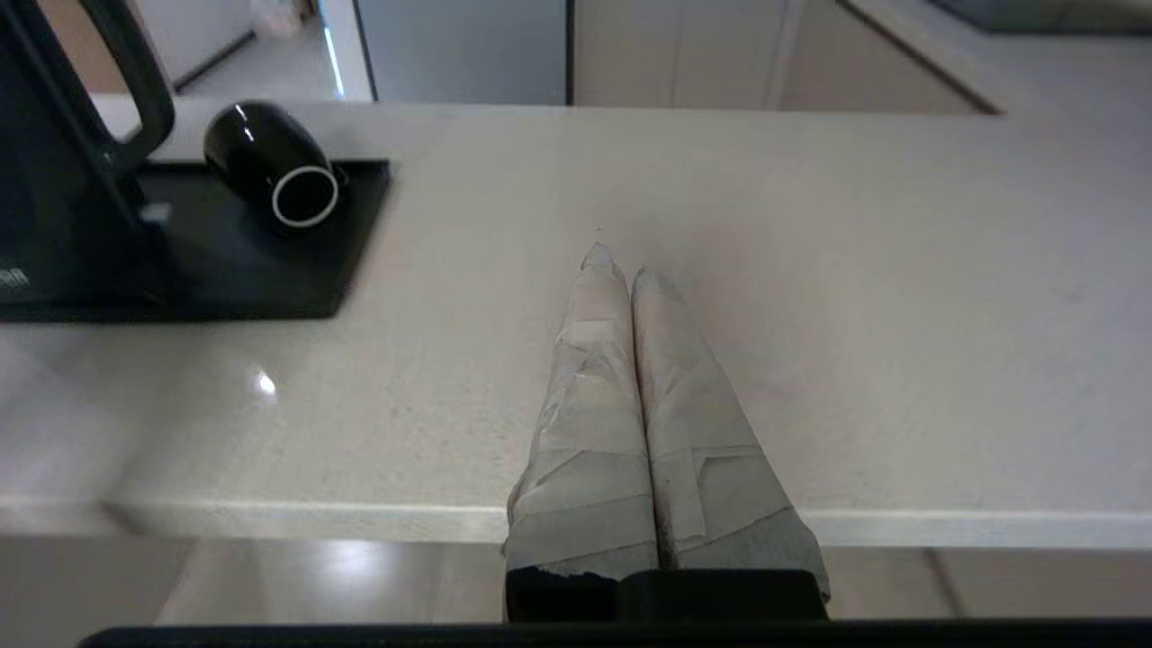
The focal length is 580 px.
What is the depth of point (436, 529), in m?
0.317
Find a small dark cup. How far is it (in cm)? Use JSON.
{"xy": [265, 158], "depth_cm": 48.0}
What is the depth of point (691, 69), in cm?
184.6
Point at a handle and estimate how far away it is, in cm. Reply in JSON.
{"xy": [130, 151], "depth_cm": 42.3}
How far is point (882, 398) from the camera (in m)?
0.388
